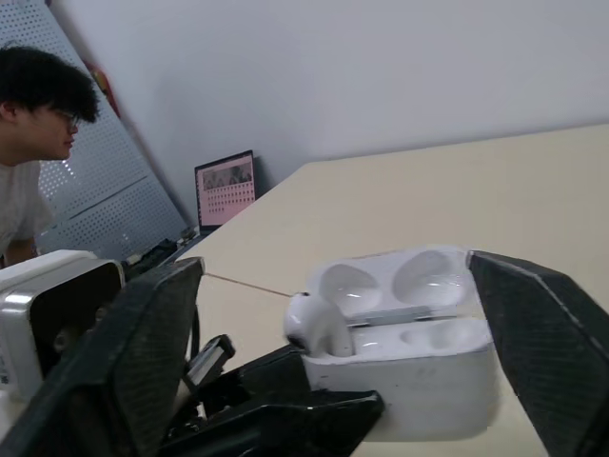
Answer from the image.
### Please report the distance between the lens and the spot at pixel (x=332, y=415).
Approx. 10 centimetres

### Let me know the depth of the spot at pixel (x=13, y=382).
Approx. 12 centimetres

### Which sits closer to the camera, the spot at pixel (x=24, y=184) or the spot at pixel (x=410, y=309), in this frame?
The spot at pixel (x=410, y=309)

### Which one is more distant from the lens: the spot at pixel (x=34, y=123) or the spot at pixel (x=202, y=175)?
The spot at pixel (x=202, y=175)

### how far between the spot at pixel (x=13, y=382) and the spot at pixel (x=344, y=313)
Approx. 11 centimetres

